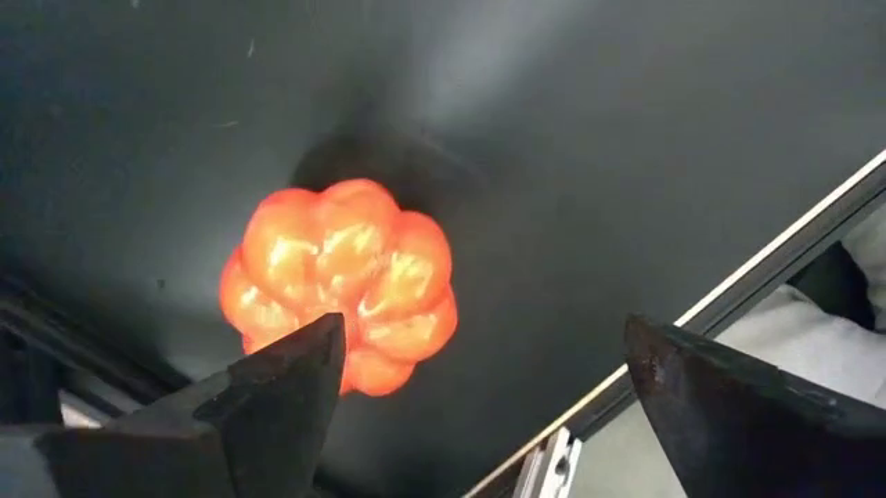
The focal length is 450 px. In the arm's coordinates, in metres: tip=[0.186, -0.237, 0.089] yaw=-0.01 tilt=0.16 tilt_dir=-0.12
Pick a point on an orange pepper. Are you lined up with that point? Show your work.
Orange pepper: at (341, 281)
Going straight down, the gripper lands at: (457, 264)
Offset right in the image ~ -0.037 m
Offset up in the image ~ 0.003 m
Image right, in the arm's axes = (cos(yaw), sin(yaw)) = (cos(-0.01), sin(-0.01)) = (1.000, -0.010)
Image up, in the arm's axes = (-sin(yaw), cos(yaw)) = (0.010, 1.000)
Move = offset right * image right + offset up * image up = -0.037 * (1.000, -0.010) + 0.003 * (0.010, 1.000) = (-0.037, 0.003) m
Goal = tip + move = (0.186, -0.237) + (-0.037, 0.003) = (0.149, -0.234) m
Distance to move = sqrt((-0.037)**2 + 0.003**2) = 0.037 m
Lined up (within 0.02 m)? 0.037 >= 0.02, so no
